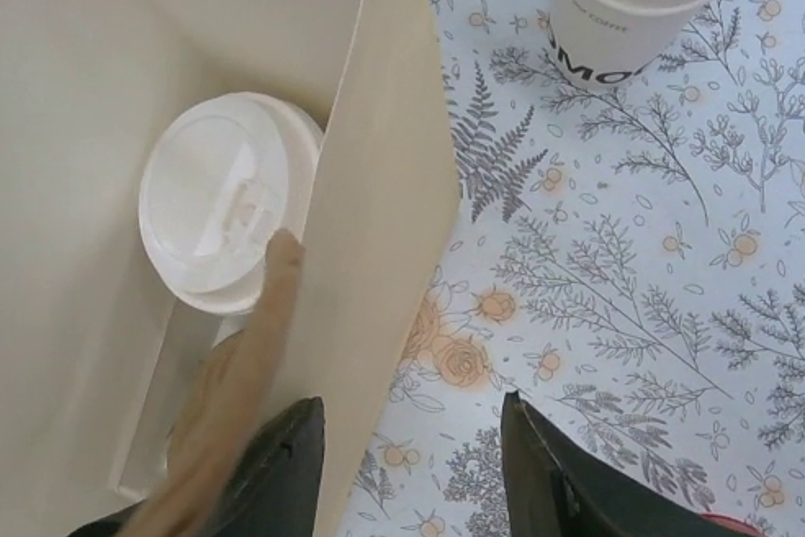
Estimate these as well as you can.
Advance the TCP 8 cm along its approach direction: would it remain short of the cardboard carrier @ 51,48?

yes

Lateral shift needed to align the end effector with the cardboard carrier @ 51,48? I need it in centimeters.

left: 12

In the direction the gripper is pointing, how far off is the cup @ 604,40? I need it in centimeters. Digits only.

22

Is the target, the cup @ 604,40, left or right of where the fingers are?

right

